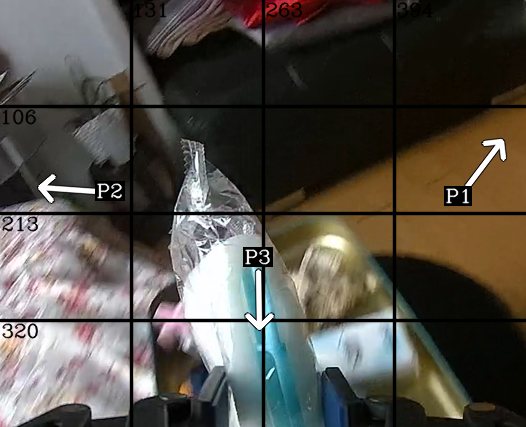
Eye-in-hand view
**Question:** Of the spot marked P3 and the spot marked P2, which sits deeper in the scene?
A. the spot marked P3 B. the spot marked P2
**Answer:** B

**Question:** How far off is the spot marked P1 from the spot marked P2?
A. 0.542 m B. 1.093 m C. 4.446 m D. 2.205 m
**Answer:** B

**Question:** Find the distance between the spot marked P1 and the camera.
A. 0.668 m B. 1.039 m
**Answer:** B

